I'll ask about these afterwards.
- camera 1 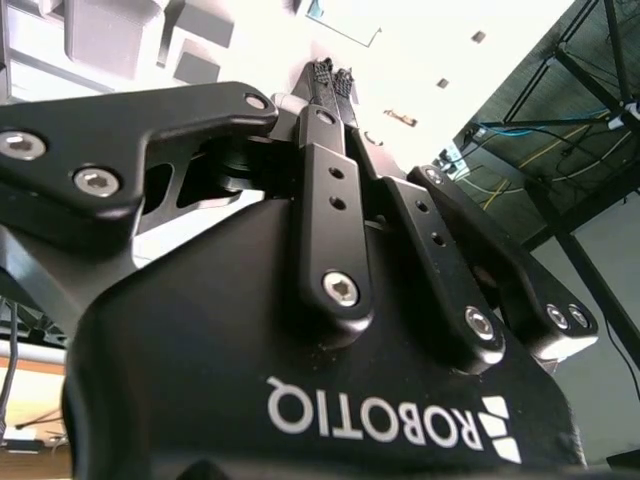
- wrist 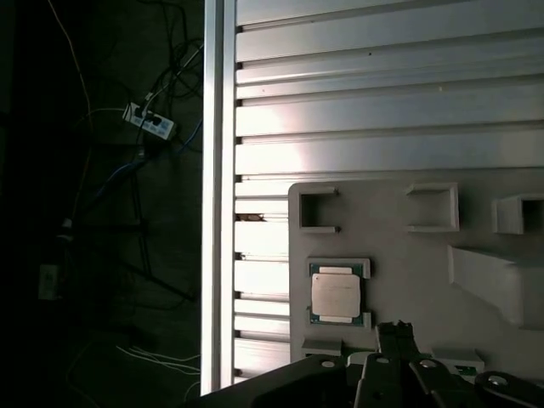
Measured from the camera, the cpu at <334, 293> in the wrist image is 30 cm away.
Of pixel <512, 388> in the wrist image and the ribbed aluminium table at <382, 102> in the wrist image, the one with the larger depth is the ribbed aluminium table at <382, 102> in the wrist image.
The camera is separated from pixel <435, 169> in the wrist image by 29 cm.
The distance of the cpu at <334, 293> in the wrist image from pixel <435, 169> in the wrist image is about 14 cm.
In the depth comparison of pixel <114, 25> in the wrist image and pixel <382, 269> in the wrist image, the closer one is pixel <382, 269> in the wrist image.
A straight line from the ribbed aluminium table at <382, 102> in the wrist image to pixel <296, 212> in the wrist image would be 13 cm long.
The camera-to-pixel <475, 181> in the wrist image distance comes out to 28 cm.
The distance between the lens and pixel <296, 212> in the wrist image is 31 cm.
